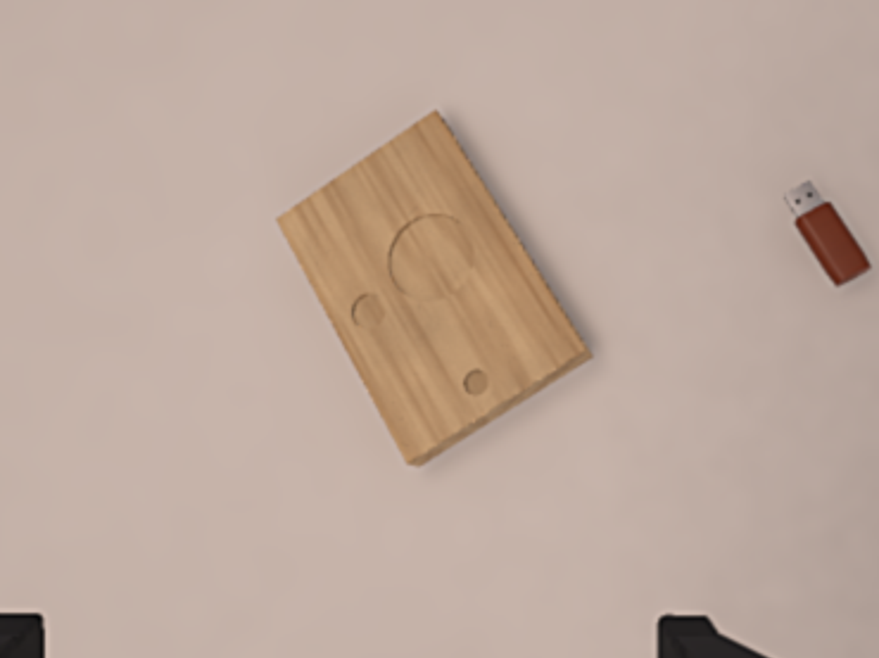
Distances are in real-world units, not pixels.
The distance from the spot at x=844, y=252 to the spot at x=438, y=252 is 17 centimetres.
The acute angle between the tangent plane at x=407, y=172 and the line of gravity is 90 deg.
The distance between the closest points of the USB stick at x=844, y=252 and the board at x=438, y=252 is 10 centimetres.
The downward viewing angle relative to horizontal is 69 deg.
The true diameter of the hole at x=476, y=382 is 1 centimetre.
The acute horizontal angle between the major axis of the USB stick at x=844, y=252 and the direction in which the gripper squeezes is 64 deg.
